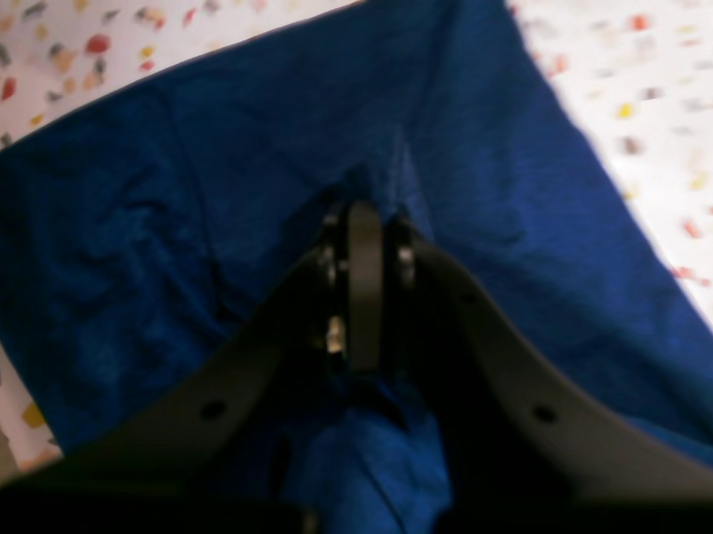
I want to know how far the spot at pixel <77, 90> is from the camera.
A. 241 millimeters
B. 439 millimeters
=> A
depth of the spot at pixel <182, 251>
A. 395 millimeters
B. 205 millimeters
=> B
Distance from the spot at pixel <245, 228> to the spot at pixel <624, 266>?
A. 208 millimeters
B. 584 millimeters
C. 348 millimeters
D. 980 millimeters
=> A
